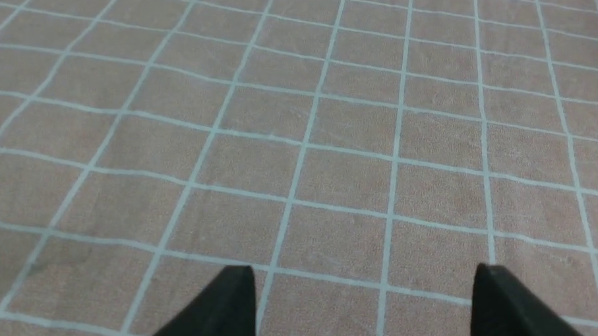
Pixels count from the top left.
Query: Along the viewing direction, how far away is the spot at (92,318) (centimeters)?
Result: 22.1 centimeters or so.
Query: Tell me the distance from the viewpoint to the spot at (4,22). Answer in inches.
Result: About 13.5 inches from the camera.
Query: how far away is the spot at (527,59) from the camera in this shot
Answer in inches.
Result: About 14.3 inches from the camera.
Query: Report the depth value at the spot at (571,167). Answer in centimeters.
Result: It's about 29.6 centimeters away.
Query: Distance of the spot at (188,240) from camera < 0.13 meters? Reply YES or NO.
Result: NO
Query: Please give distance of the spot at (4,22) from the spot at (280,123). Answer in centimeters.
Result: About 17.0 centimeters, straight-line.
